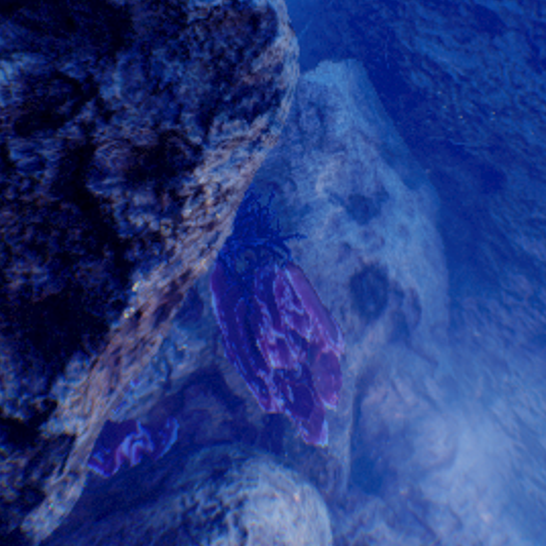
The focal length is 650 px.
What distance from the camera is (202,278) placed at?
17.7 ft

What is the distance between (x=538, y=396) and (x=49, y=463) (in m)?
5.02

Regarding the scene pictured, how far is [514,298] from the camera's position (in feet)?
22.1

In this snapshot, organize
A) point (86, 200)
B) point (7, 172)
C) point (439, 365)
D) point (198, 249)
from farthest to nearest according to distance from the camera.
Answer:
point (439, 365) → point (198, 249) → point (86, 200) → point (7, 172)

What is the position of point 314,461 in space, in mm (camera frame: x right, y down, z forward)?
(371, 1502, 5905)

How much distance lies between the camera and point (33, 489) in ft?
10.5

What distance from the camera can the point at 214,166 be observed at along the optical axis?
9.11 ft

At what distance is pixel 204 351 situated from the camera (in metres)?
5.40

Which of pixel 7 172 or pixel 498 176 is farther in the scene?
pixel 498 176

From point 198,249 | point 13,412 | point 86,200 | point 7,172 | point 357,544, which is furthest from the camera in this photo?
point 357,544

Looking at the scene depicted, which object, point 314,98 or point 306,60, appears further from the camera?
point 306,60

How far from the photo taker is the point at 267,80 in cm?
276

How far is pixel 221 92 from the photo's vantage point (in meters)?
2.63

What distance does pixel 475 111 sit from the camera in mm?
6271

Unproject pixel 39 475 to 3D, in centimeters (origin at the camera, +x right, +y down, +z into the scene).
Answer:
(-101, 83, 315)

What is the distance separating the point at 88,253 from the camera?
2743 mm

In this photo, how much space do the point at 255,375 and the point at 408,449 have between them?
2203mm

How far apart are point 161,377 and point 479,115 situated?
12.7 ft

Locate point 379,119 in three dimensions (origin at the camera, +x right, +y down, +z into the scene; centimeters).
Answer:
(115, -167, 675)

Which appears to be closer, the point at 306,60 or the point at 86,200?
the point at 86,200

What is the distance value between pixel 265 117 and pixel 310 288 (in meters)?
2.57

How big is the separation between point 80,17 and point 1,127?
19.8 inches

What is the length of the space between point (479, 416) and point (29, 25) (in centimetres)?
583
